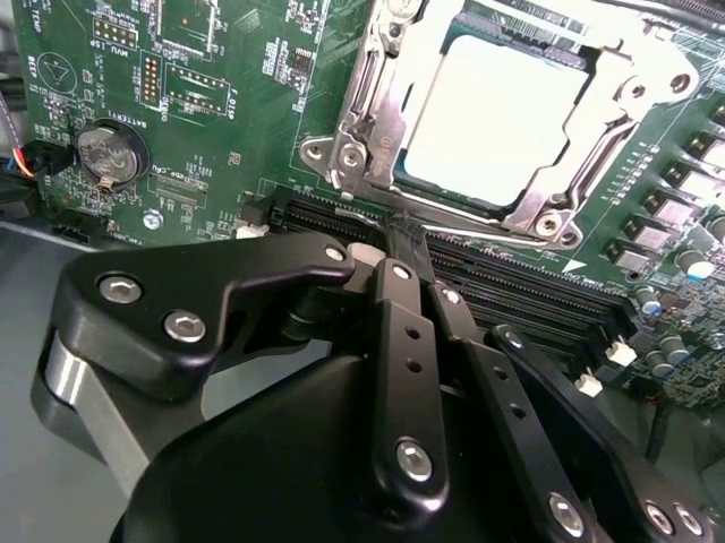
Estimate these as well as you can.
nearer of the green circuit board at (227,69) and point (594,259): green circuit board at (227,69)
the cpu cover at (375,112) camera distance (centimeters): 13.2
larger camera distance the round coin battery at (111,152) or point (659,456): point (659,456)
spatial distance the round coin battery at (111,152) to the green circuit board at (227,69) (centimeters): 4.9
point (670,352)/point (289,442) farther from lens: point (670,352)
